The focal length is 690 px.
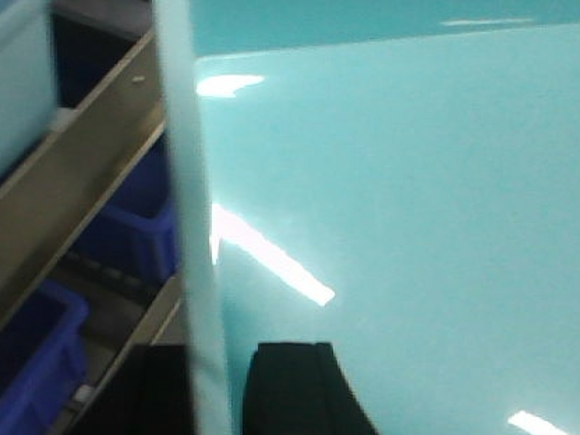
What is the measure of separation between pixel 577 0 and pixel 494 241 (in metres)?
0.09

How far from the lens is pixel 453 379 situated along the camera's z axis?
18.2 centimetres

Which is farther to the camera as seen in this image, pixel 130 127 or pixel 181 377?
pixel 130 127

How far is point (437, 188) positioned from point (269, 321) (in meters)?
0.06

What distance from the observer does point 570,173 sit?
20.9cm

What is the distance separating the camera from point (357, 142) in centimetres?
20.8

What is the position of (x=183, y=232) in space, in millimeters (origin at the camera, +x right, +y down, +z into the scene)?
(-18, 2, 112)

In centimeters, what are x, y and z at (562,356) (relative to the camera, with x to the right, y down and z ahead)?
(7.0, 3.6, 18.9)

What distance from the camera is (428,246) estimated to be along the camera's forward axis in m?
0.20

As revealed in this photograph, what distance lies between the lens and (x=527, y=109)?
216mm

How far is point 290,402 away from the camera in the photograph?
93 millimetres

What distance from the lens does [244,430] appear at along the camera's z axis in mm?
91

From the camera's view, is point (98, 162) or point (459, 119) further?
point (98, 162)

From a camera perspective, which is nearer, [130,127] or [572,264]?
[572,264]

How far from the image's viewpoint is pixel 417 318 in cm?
18.7

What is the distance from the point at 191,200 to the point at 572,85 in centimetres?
15.3

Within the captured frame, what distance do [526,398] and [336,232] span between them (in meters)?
0.06

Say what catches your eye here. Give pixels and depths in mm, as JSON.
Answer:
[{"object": "held bin", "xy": [459, 237], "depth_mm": 198}]
